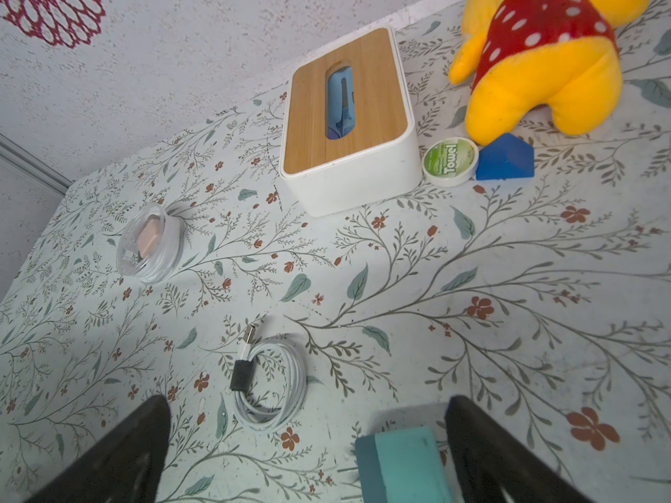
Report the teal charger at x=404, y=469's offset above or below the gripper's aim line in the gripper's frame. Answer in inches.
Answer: down by 3.3 inches
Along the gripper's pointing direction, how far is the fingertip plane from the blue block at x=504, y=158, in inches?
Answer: 6.9 inches
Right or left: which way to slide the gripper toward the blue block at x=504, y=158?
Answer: right
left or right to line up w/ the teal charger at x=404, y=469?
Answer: right
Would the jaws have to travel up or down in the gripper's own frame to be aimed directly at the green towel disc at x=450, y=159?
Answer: up
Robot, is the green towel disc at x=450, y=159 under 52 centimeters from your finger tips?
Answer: yes
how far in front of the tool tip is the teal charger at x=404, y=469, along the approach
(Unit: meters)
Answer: 0.029 meters
